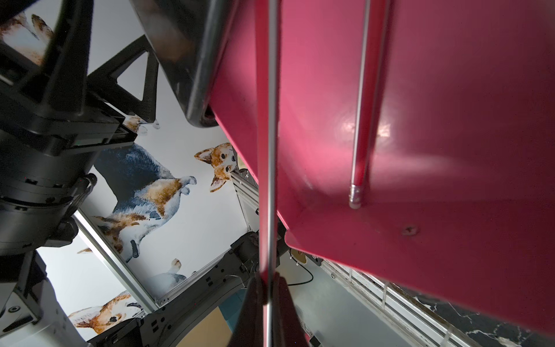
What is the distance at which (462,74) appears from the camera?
0.209 feet

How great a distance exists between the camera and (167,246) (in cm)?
64.0

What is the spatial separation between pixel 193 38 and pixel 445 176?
11.6 centimetres

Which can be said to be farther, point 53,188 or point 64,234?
point 64,234

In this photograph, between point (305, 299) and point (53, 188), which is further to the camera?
point (305, 299)

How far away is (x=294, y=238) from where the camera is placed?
5.24 inches

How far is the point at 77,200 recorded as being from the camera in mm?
192

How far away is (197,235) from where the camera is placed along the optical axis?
694 millimetres

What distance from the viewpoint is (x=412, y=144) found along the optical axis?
0.086 meters

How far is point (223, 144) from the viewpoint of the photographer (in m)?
0.657

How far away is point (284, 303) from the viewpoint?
0.073m

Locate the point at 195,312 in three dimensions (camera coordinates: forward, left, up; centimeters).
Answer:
(33.6, 12.7, -22.0)

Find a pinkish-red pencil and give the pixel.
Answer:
(268, 149)

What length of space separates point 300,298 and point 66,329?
59.0 centimetres

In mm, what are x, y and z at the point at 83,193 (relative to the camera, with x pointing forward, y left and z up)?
(188, 180, -16)

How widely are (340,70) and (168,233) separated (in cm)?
68.6

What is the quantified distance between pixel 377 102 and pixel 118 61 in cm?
23.9

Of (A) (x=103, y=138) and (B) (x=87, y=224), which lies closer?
(A) (x=103, y=138)
